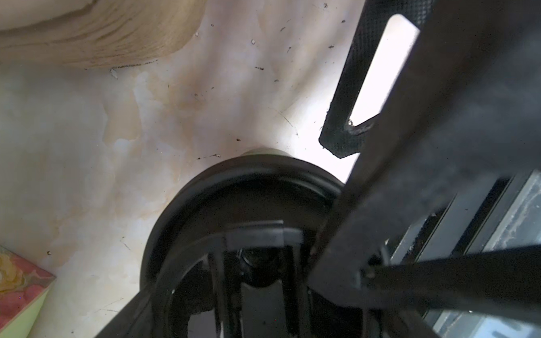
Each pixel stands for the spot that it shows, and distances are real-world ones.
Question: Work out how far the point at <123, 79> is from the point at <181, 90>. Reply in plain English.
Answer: They're about 1.7 inches apart.

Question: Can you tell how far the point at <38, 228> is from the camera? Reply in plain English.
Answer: About 8.3 inches.

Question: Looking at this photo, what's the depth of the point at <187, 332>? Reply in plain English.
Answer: 3.5 inches, roughly.

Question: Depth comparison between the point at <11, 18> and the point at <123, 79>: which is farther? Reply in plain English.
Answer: The point at <123, 79> is the more distant one.

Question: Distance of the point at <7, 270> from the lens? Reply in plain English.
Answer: The camera is 8.0 inches from the point at <7, 270>.

